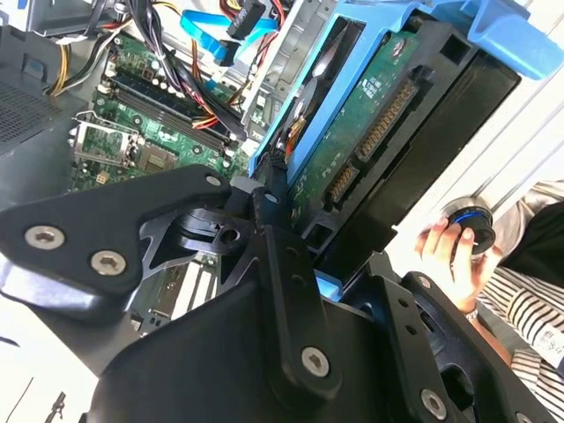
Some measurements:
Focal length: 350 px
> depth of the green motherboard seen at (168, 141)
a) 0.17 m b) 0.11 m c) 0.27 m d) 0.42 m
d
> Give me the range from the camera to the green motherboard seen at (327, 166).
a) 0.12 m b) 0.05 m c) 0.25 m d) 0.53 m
a
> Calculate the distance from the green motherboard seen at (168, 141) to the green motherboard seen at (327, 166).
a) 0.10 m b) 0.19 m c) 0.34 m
c
